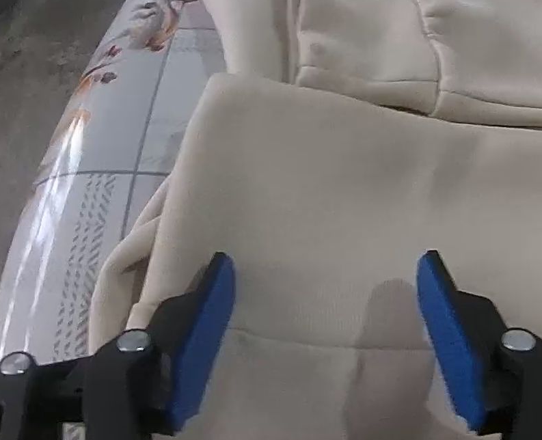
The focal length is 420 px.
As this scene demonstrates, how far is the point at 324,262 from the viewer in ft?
0.424

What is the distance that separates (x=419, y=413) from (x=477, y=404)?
0.160 feet

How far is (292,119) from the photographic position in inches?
5.70

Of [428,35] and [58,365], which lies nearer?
[58,365]

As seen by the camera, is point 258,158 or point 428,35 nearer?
point 258,158

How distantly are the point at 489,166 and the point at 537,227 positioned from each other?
0.100 ft

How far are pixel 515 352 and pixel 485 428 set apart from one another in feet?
0.053

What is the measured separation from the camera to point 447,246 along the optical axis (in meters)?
0.133

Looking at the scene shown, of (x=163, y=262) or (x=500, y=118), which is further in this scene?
(x=500, y=118)

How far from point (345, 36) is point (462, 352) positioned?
0.144 m

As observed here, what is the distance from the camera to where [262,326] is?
120mm

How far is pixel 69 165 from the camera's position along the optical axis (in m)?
0.168

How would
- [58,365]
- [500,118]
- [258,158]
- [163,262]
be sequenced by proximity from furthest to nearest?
[500,118] → [258,158] → [163,262] → [58,365]

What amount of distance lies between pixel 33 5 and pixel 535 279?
1.438m

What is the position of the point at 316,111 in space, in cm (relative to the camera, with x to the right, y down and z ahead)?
(1.6, -3.9, 14.7)

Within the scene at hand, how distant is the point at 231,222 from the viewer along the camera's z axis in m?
0.129

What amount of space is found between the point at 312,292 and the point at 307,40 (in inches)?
4.20

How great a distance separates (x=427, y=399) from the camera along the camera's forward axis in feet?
0.358

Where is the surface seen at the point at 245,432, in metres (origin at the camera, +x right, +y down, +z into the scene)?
(-0.009, 0.059, 0.106)

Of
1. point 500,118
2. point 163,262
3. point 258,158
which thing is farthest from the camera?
point 500,118

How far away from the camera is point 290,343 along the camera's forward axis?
119mm

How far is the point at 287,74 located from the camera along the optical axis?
171 millimetres

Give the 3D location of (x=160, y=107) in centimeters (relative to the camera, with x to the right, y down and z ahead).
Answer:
(-5.0, -4.9, 17.9)
